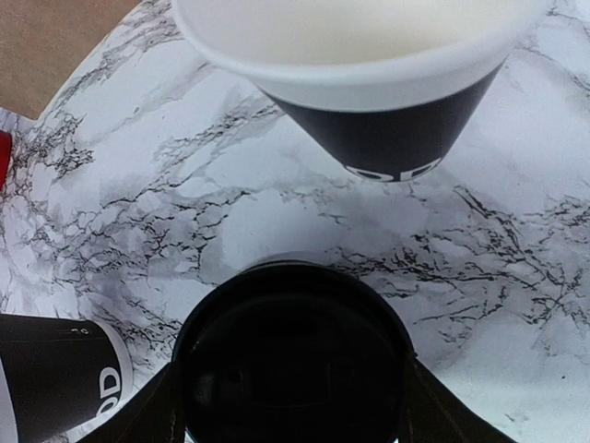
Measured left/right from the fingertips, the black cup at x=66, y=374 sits 0.118 metres left.
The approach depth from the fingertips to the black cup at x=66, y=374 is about 0.017 metres.
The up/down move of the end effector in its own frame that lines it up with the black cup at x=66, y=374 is 0.042 metres down.
